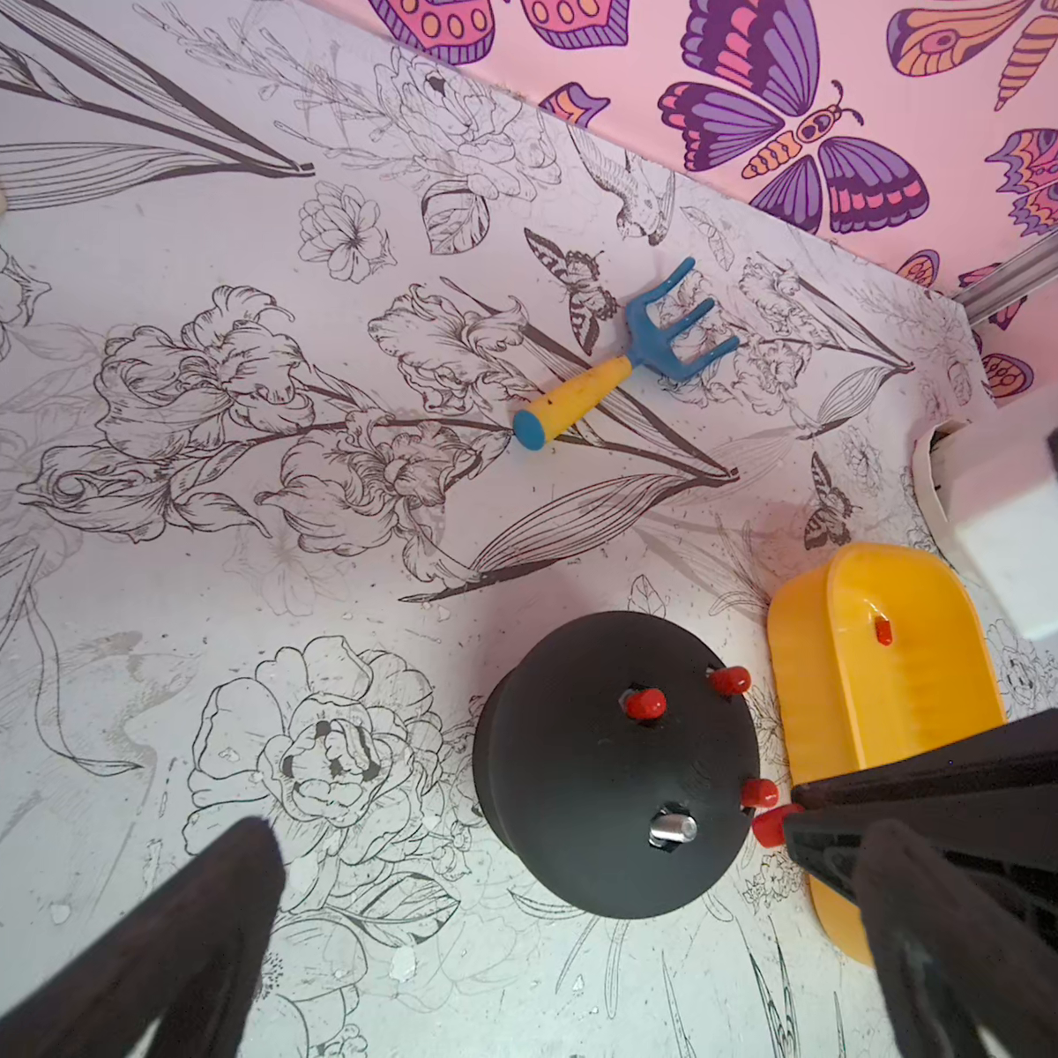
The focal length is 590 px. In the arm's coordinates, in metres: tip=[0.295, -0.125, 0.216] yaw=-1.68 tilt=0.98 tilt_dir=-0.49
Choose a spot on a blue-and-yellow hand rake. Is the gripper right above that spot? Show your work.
Blue-and-yellow hand rake: pixel (624, 368)
Spot straight below the gripper: (343, 820)
Error right in the picture ≈ 0.142 m
Error up in the picture ≈ 0.260 m
Picture right, in the arm's axes = (cos(yaw), sin(yaw)) = (cos(-1.68), sin(-1.68)) = (-0.109, -0.994)
Picture up, in the arm's axes = (-sin(yaw), cos(yaw)) = (0.994, -0.109)
Move = error right * picture right + error up * picture up = 0.142 * (-0.109, -0.994) + 0.260 * (0.994, -0.109) = (0.243, -0.169) m
Target = tip + move = (0.295, -0.125) + (0.243, -0.169) = (0.538, -0.294) m
Distance to move = sqrt(0.243^2 + (-0.169)^2) = 0.296 m
Lined up (within 0.02 m)? 0.296 >= 0.02, so no
